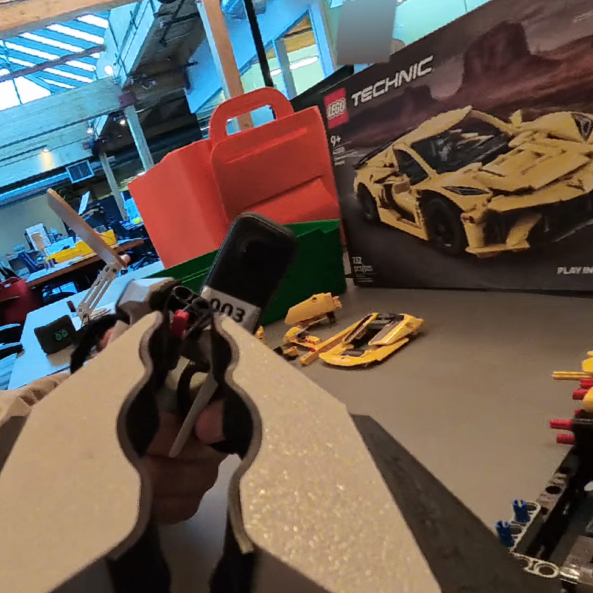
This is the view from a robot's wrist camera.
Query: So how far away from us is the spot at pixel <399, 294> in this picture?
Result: 0.666 meters
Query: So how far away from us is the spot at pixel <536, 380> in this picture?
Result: 0.386 meters
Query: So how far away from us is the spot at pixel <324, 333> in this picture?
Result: 0.599 meters
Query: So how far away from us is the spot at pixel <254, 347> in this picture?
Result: 0.116 meters
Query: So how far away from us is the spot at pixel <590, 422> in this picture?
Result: 0.244 meters
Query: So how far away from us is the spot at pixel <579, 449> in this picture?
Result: 0.249 meters
